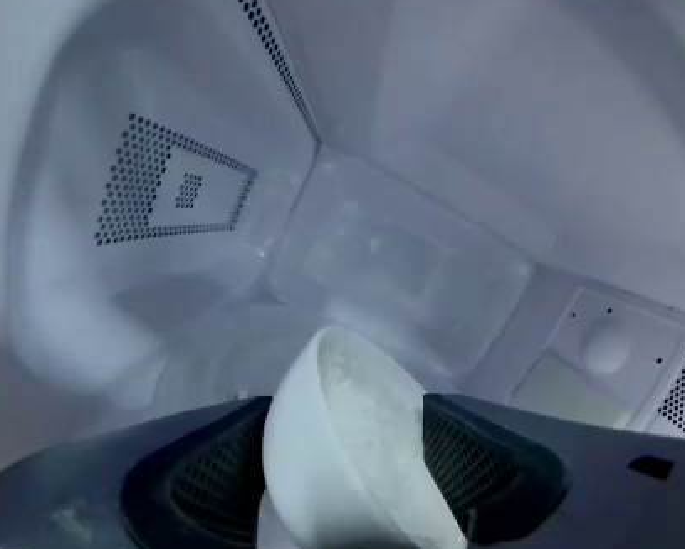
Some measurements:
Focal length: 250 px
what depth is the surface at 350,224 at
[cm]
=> Somewhere near 24.8 cm.
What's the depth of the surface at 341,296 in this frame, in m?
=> Its depth is about 0.255 m.
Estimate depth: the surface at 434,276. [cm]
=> It's 25.0 cm away.
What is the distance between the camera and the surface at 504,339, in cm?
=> Depth: 23.6 cm.
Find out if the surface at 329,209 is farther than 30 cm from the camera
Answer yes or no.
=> No.
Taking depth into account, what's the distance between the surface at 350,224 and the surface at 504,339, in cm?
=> Estimated: 20.3 cm.
